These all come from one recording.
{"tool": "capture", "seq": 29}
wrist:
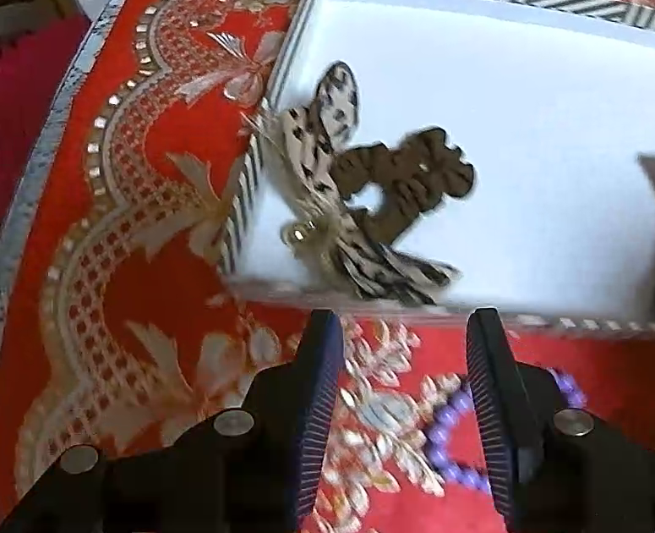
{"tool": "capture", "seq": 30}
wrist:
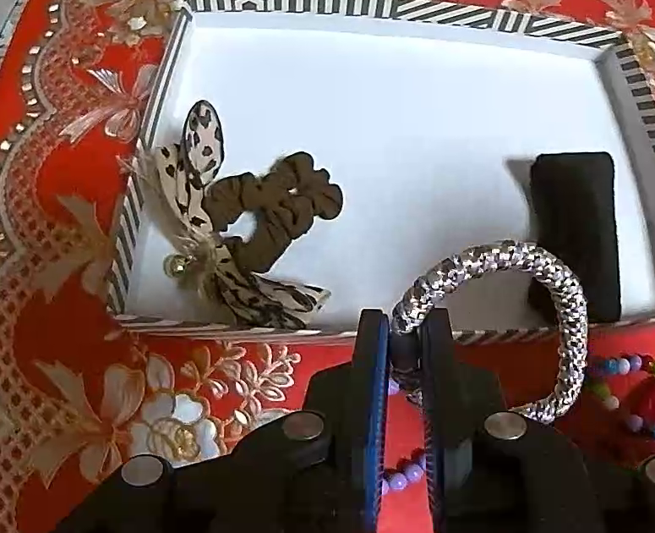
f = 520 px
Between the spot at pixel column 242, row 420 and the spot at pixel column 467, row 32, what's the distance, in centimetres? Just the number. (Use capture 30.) 29.6
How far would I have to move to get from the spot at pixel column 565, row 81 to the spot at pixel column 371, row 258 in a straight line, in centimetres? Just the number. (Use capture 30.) 20.8
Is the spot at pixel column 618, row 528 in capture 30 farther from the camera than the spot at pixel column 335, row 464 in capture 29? No.
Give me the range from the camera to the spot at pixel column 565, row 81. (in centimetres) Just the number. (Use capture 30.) 34.0
